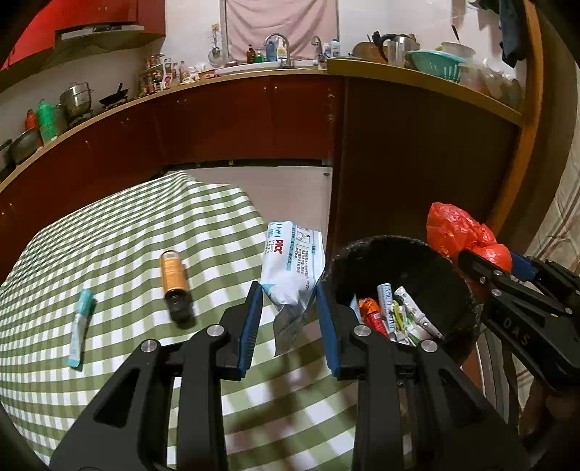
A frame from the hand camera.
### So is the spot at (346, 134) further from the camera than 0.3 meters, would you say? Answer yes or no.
Yes.

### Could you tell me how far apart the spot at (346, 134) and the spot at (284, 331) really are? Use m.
That's roughly 0.491 meters.

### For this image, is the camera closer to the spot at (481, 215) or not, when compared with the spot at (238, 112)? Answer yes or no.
Yes.

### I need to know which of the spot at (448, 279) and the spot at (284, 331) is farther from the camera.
I think the spot at (448, 279).

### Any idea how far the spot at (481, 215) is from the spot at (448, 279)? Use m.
Approximately 0.499 meters.

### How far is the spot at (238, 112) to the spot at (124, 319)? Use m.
That's roughly 1.654 meters.

